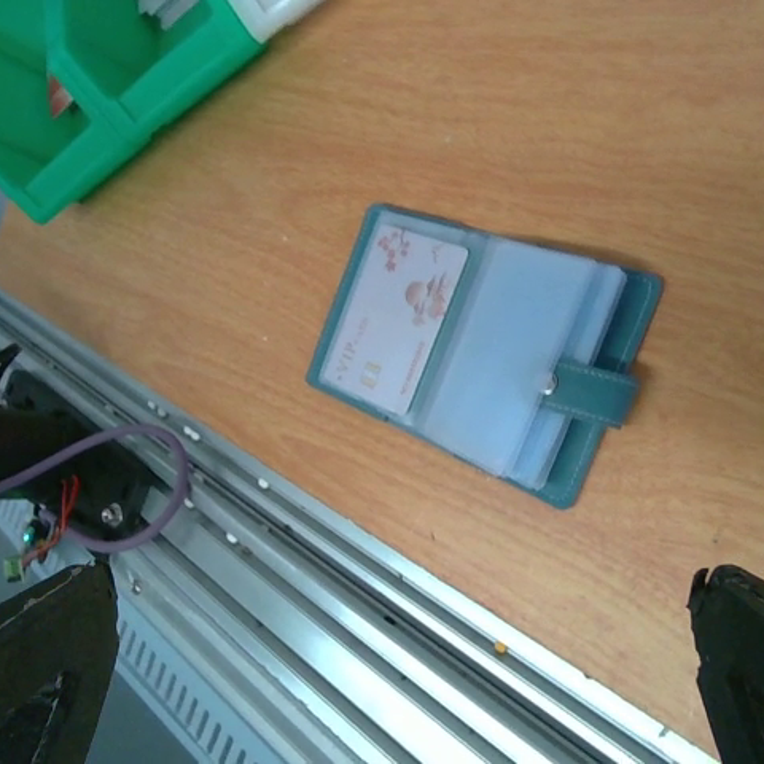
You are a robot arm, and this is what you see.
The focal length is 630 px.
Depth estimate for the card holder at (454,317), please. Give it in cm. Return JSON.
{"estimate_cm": 28.8}

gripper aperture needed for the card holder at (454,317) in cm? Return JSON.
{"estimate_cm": 9.6}

